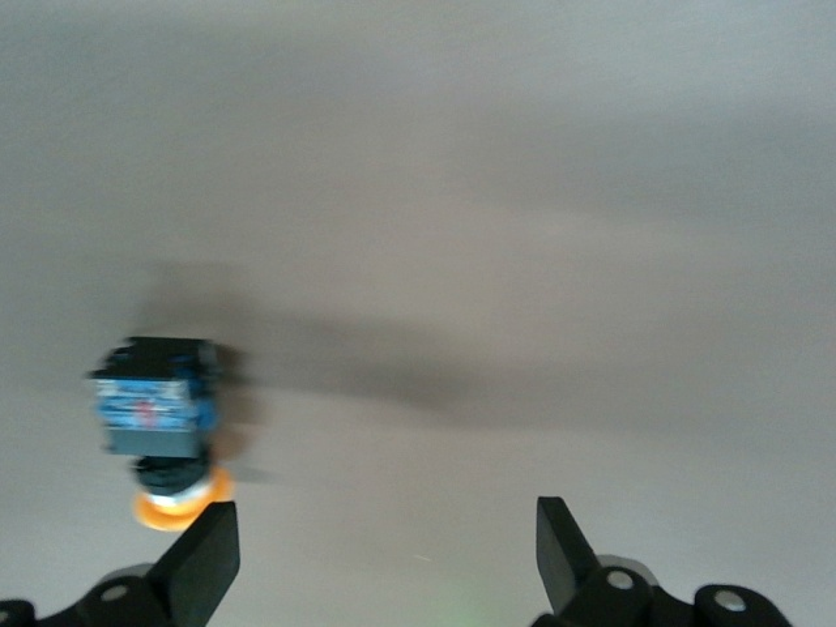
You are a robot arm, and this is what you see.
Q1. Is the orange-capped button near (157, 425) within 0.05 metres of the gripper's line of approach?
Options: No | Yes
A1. No

